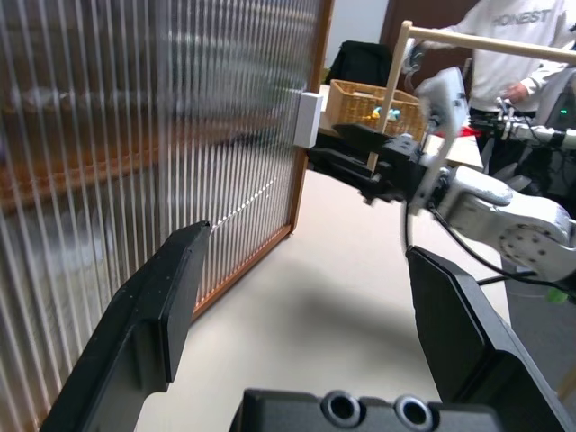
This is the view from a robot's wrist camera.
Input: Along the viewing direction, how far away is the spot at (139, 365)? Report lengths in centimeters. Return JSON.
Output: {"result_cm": 7.0}
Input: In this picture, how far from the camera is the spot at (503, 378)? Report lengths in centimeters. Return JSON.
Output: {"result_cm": 7.0}
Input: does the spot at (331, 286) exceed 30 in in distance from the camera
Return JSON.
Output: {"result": false}
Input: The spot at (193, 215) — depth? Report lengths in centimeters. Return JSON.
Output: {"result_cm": 25.3}
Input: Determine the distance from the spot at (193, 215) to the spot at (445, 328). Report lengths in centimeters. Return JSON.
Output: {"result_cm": 20.0}
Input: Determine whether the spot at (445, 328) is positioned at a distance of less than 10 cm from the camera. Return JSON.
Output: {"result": true}
